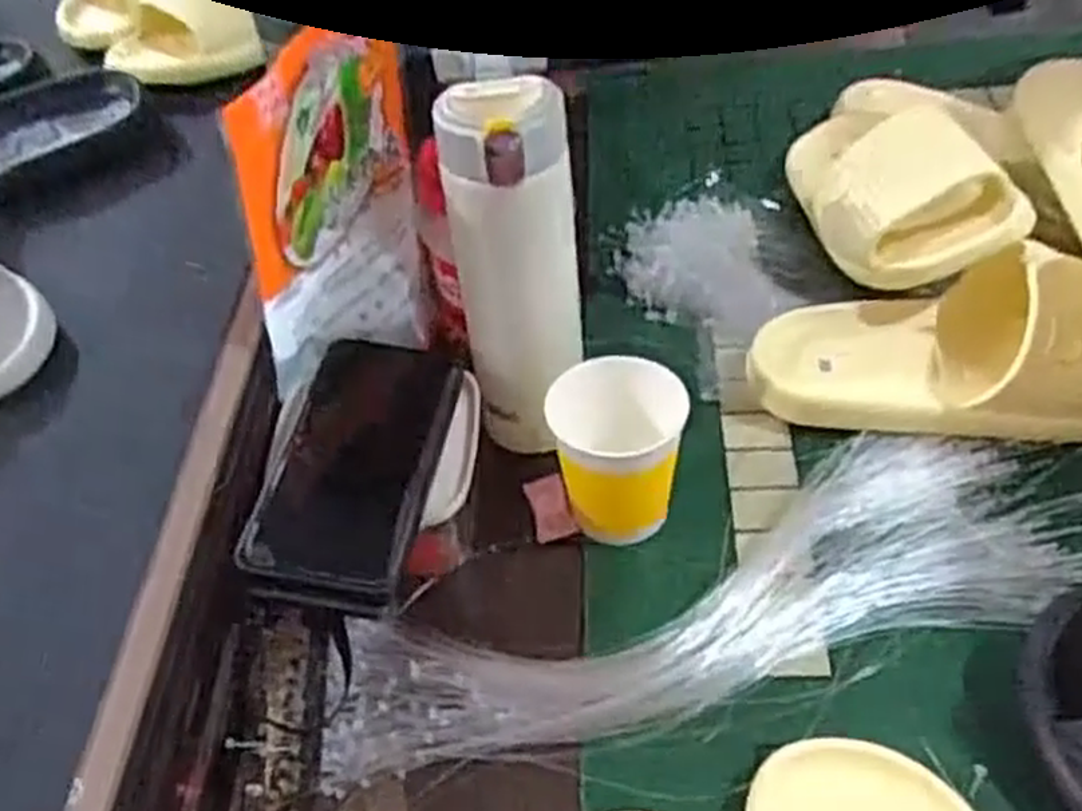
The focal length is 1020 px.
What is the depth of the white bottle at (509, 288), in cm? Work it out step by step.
Edge pixels: (495, 79), (540, 455)
Actual size ≈ 20.3 cm
Size in pixels = sqrt((540 - 495)^2 + (455 - 79)^2) = 379 px
Depth = focal length * actual size / size in pixels = 1020 * 20.3 / 379 = 54.6 cm
